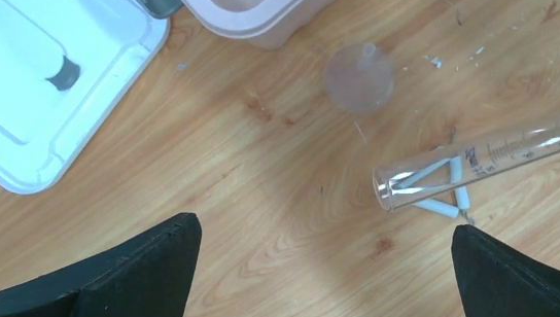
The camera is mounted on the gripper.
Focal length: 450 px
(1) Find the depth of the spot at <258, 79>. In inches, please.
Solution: ~16.2 in.
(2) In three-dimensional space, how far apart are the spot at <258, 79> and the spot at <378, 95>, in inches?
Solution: ~4.3 in.
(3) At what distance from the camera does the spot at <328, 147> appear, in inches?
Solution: ~15.9 in.
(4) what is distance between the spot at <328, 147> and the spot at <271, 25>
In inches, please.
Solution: ~6.2 in.
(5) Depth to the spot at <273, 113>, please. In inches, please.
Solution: ~16.1 in.
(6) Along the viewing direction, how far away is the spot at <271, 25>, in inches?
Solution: ~10.7 in.
